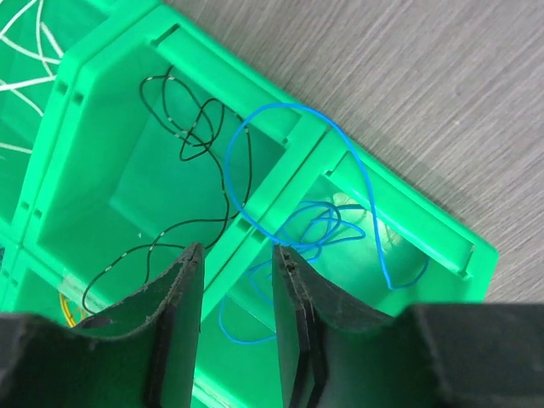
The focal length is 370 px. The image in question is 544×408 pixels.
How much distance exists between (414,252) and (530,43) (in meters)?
0.136

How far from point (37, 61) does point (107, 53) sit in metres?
0.130

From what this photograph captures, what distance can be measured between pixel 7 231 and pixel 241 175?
0.167 m

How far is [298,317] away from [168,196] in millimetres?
231

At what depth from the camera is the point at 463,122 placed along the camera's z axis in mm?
220

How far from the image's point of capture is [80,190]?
24.8cm

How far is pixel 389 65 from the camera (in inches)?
8.58

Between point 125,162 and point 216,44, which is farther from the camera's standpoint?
point 125,162

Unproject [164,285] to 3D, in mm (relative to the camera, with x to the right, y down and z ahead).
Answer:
(-29, 22, 96)

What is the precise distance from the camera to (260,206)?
0.186 m

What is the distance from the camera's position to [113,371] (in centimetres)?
4.4

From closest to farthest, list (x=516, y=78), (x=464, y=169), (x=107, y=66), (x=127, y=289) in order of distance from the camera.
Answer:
(x=107, y=66) → (x=516, y=78) → (x=464, y=169) → (x=127, y=289)

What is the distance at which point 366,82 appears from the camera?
0.224m

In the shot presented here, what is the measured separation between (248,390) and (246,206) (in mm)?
144

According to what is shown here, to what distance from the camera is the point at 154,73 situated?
231mm

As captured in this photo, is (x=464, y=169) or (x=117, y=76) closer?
(x=117, y=76)

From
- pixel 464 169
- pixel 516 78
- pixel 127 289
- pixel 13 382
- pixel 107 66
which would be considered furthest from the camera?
pixel 127 289

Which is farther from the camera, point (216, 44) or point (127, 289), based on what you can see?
point (127, 289)

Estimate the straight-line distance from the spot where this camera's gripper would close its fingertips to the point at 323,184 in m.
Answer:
0.118

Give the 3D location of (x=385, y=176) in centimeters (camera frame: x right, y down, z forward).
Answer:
(6.3, -1.6, 21.0)

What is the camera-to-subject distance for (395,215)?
20.7cm

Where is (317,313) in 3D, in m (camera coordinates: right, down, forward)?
(0.009, 0.023, 0.077)

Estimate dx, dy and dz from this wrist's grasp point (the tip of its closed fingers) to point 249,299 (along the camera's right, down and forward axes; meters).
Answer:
(-0.007, 0.061, 0.157)

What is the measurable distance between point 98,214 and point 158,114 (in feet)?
0.321

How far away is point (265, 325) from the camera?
309 millimetres

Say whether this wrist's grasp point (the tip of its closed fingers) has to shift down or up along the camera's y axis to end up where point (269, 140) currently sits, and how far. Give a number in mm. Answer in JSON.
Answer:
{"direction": "up", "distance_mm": 62}

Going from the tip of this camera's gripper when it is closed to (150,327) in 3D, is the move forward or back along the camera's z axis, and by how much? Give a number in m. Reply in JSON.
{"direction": "back", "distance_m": 0.087}
